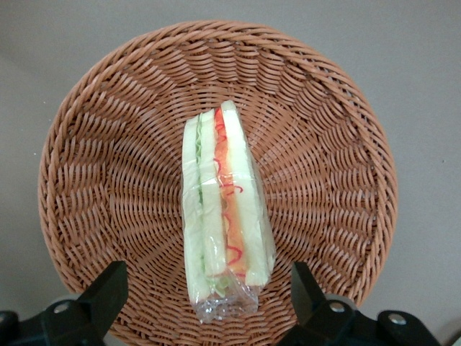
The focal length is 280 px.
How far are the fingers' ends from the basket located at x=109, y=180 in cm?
15.9 centimetres
